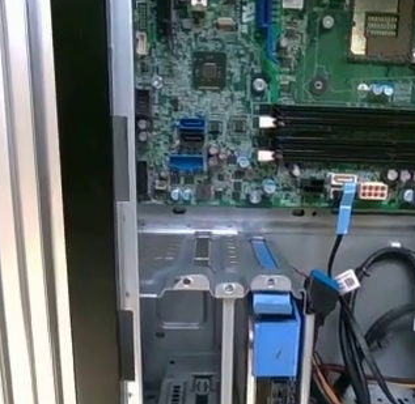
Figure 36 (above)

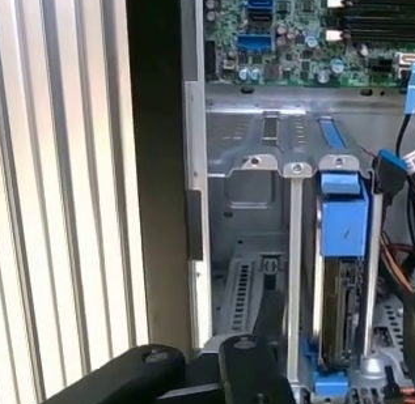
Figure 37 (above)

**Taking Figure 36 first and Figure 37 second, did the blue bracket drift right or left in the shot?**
Right

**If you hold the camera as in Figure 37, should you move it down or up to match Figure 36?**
Up

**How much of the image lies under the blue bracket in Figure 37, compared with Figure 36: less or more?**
More

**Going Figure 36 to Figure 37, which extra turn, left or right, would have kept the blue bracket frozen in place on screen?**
Right

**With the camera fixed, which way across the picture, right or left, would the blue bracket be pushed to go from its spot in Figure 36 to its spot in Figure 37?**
Right

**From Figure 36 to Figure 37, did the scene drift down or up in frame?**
Up

